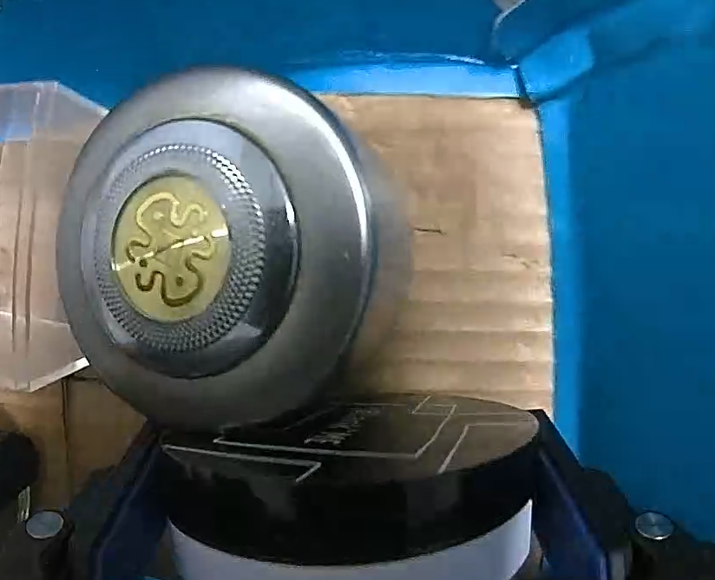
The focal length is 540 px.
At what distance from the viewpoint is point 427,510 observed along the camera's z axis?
6.9cm

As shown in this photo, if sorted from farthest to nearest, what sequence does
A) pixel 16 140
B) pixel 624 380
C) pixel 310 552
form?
1. pixel 16 140
2. pixel 624 380
3. pixel 310 552

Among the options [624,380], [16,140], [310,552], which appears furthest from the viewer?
[16,140]

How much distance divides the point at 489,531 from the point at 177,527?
51mm

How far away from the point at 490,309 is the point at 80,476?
0.429 feet

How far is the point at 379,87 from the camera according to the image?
4.80 inches

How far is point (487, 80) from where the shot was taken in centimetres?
11.7

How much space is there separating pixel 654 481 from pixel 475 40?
10.5 cm

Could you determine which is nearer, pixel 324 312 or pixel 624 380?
pixel 324 312

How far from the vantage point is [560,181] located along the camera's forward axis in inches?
4.61

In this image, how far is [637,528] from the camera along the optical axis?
7.1 centimetres

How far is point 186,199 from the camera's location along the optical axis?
0.076 meters

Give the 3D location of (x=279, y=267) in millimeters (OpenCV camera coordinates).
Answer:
(-11, -3, 75)

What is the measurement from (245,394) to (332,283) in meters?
0.023

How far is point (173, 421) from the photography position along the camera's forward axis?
0.287 feet

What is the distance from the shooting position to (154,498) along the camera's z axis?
8.7 cm

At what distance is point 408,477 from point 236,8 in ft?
0.320

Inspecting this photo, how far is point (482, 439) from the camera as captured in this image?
0.087 metres

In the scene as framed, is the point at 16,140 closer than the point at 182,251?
No

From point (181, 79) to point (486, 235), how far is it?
76 millimetres

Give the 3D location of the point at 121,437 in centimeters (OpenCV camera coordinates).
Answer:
(-6.9, 4.4, 14.0)

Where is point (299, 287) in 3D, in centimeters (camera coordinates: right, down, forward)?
(-0.8, 0.0, 7.7)
